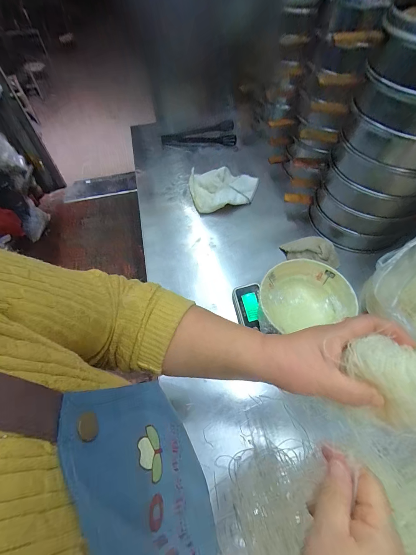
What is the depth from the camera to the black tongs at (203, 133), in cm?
91.5
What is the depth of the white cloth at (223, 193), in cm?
78.6
